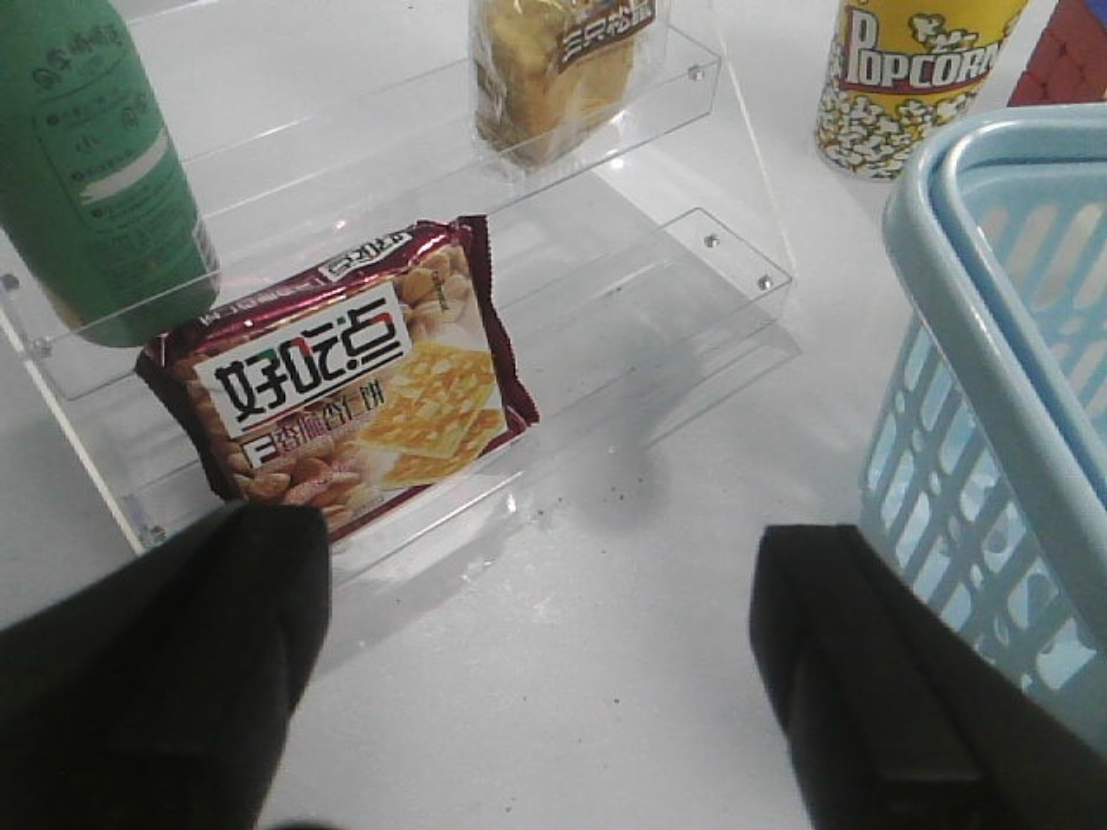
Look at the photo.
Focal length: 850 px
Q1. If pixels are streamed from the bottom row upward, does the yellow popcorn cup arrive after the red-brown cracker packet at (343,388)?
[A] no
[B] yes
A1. B

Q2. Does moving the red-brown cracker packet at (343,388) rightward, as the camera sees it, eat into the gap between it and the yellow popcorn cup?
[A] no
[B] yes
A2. B

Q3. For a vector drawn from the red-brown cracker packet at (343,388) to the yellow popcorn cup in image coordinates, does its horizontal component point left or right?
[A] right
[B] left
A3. A

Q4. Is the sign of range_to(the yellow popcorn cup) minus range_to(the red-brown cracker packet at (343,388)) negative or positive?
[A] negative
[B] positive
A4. B

